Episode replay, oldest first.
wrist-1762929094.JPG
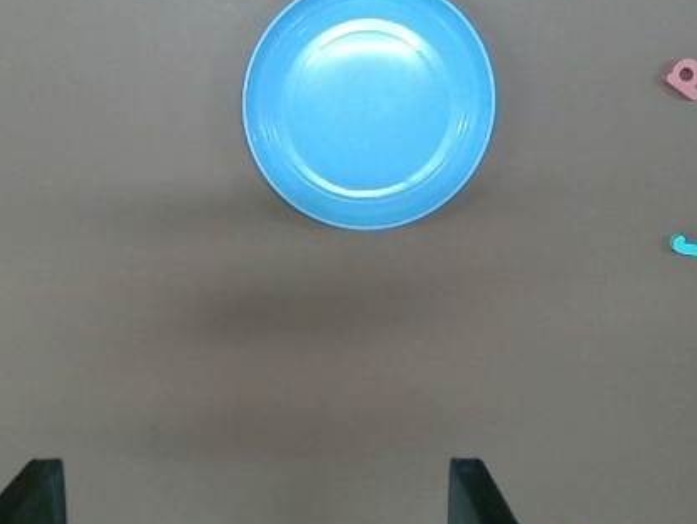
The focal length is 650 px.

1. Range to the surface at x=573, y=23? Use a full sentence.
Looking through the camera, the surface at x=573, y=23 is about 0.522 metres away.
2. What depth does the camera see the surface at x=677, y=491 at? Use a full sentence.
Looking through the camera, the surface at x=677, y=491 is about 0.652 metres away.
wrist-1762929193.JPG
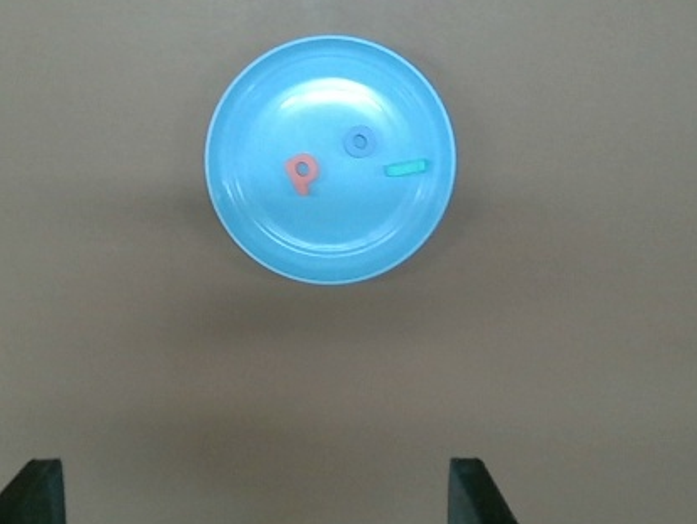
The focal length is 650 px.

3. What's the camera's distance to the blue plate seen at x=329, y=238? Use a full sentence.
The blue plate seen at x=329, y=238 sits 0.544 metres from the camera.
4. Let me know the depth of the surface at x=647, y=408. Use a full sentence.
Judging by eye, the surface at x=647, y=408 is 0.613 metres from the camera.
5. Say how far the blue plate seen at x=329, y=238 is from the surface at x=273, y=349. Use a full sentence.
A straight line from the blue plate seen at x=329, y=238 to the surface at x=273, y=349 would be 0.113 metres long.
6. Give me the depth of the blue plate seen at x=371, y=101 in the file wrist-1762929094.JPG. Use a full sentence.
Judging by eye, the blue plate seen at x=371, y=101 in the file wrist-1762929094.JPG is 0.524 metres from the camera.
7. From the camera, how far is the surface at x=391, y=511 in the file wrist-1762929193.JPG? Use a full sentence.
The z-distance from the camera to the surface at x=391, y=511 in the file wrist-1762929193.JPG is 0.626 metres.
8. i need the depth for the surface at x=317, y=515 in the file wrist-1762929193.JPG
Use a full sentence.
From the lens, the surface at x=317, y=515 in the file wrist-1762929193.JPG is about 0.623 metres away.
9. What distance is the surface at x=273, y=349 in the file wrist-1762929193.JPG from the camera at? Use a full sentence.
The range from the camera to the surface at x=273, y=349 in the file wrist-1762929193.JPG is 0.576 metres.
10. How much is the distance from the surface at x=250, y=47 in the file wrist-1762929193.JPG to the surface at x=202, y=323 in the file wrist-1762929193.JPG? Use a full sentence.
The distance separating the surface at x=250, y=47 in the file wrist-1762929193.JPG and the surface at x=202, y=323 in the file wrist-1762929193.JPG is roughly 0.236 metres.
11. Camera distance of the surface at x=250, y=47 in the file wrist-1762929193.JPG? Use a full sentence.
The camera is separated from the surface at x=250, y=47 in the file wrist-1762929193.JPG by 0.508 metres.
